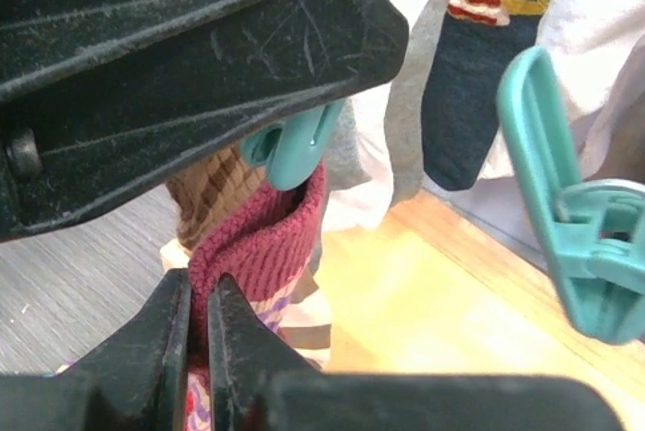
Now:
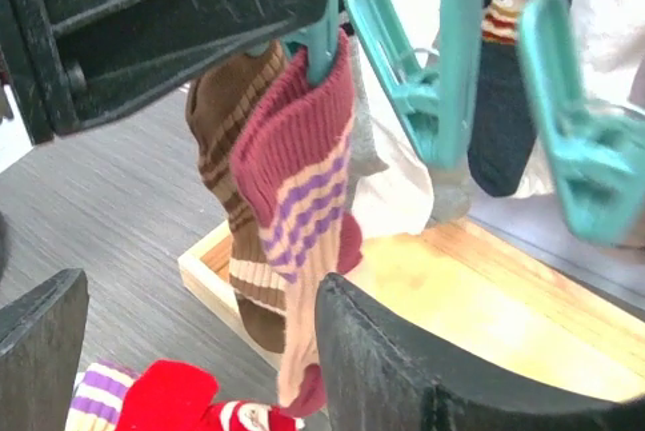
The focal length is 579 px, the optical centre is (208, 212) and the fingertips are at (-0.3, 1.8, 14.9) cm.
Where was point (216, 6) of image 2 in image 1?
[247, 56]
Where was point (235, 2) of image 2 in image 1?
[275, 52]
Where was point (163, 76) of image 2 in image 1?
[160, 155]
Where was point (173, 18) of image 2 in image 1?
[183, 70]
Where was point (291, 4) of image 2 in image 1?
[354, 60]
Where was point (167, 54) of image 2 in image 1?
[170, 119]
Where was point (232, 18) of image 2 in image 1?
[269, 73]
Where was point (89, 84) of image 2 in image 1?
[47, 161]
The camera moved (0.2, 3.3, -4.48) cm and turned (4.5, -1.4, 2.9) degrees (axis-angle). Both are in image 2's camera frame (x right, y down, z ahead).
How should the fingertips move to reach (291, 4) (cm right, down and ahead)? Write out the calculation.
Match in image 1: (354, 60)
Lens distortion: small
Without the rotation = (354, 60) rotated by (-4.5, 1.4, -2.9) degrees = (360, 100)
Parallax in y = 100 - 4 = 96 px
Pixels from centre = 100 - 212 = -112 px
Depth = (focal length * move down - pixels from centre * move ahead) / parallax = (579 * 3.3 - (-112) * (-4.48)) / 96 = (1910.7 - 501.76) / 96 = 1408.94 / 96 = 14.7 cm
Right of the camera = (x - centre x) * depth / focal length = (291 - 208) * 14.7 / 579 = 2.1 cm
Down from the camera = (y - centre y) * depth / focal length = (4 - 212) * 14.7 / 579 = -5.3 cm
Offset = (right, down, depth) - fingertips = (2.1, -5.3, 14.7) - (-0.3, 1.8, 14.9) = (2.4, -7.1, -0.2) cm
Between the fingers? no
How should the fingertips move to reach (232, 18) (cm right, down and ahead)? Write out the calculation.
Match in image 1: (269, 73)
Lens distortion: small
Without the rotation = (269, 73) rotated by (-4.5, 1.4, -2.9) degrees = (276, 117)
Parallax in y = 117 - 18 = 99 px
Pixels from centre = 117 - 212 = -95 px
Depth = (focal length * move down - pixels from centre * move ahead) / parallax = (579 * 3.3 - (-95) * (-4.48)) / 99 = (1910.7 - 425.6) / 99 = 1485.1 / 99 = 15.0 cm
Right of the camera = (x - centre x) * depth / focal length = (232 - 208) * 15.0 / 579 = 0.6 cm
Down from the camera = (y - centre y) * depth / focal length = (18 - 212) * 15.0 / 579 = -5.0 cm
Offset = (right, down, depth) - fingertips = (0.6, -5.0, 15.0) - (-0.3, 1.8, 14.9) = (0.9, -6.8, 0.1) cm
Between the fingers? no
